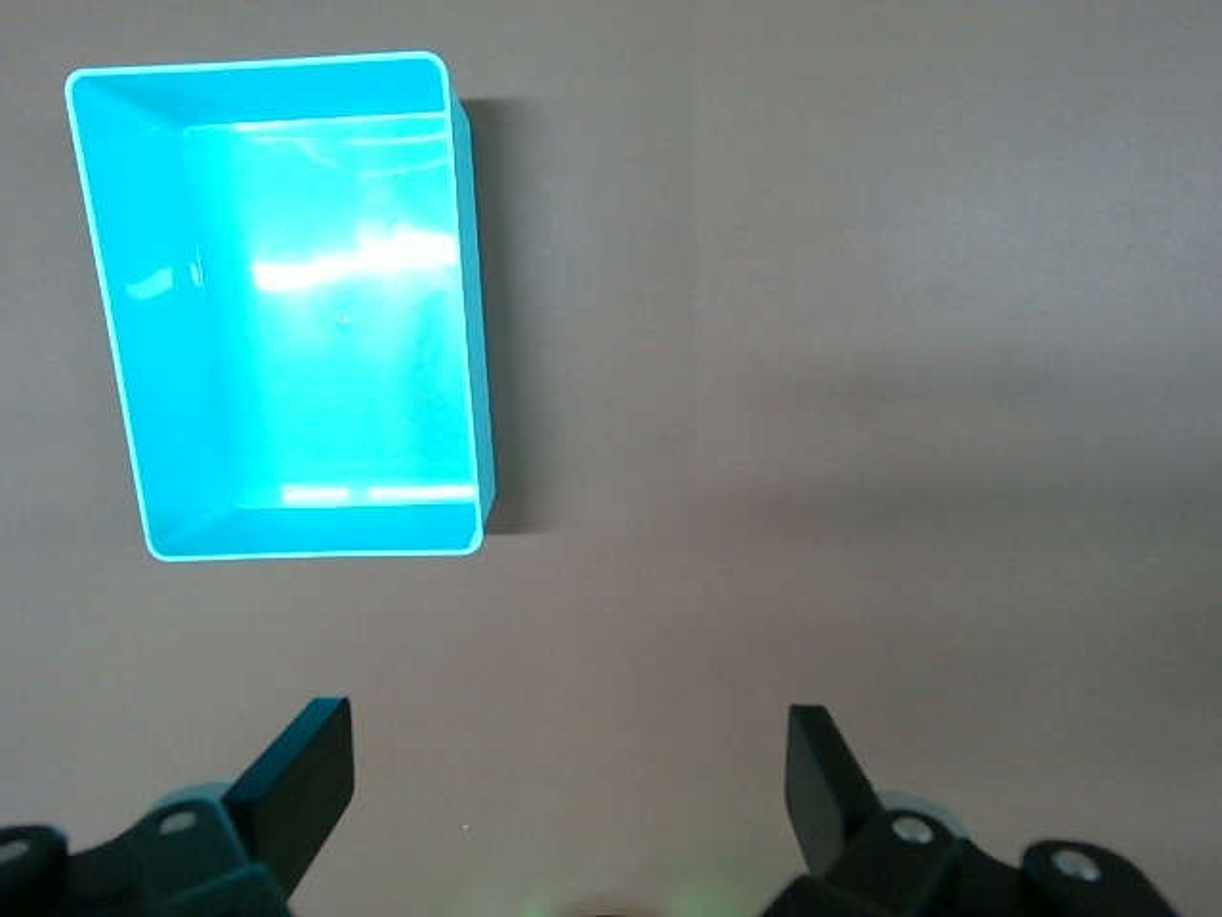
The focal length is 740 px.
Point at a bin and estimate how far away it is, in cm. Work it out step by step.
Pixel: (119, 344)
Edges: (265, 61), (297, 557)
Span in the image = sqrt((297 - 265)**2 + (557 - 61)**2) = 497 px
Real span ~ 32.3 cm
Depth = focal length * real span / span in the image = 740 * 32.3 / 497 = 48.1 cm
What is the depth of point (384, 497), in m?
0.611
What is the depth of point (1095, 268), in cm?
55.7
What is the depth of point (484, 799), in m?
0.668
